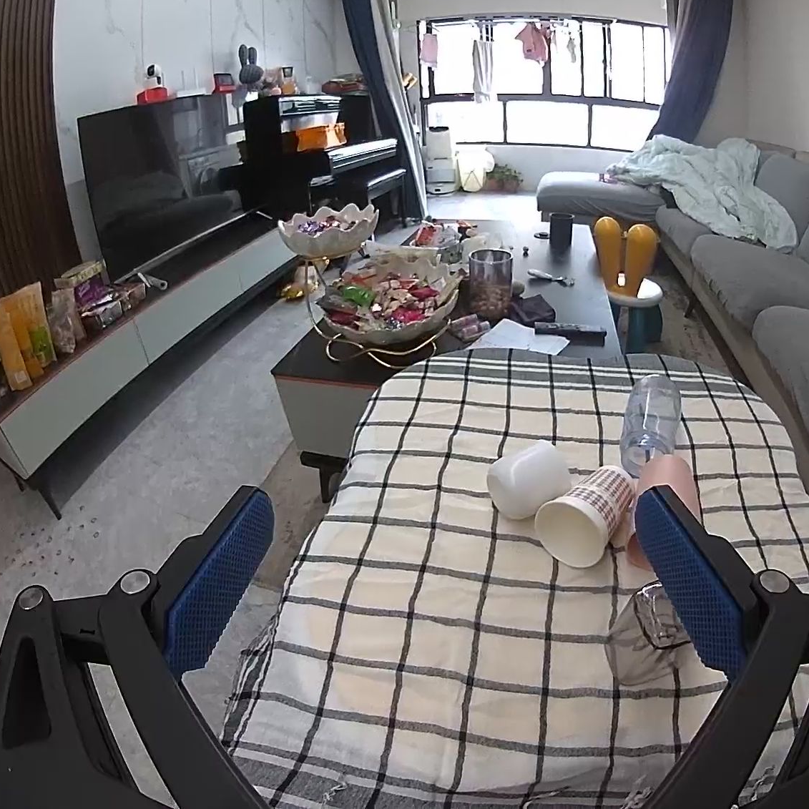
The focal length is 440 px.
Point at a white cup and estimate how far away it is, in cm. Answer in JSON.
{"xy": [528, 478], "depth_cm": 40.1}
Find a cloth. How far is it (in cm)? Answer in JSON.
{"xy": [711, 187], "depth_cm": 199.8}
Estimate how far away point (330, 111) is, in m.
2.623
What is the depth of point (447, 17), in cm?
323.3
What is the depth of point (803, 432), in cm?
79.6
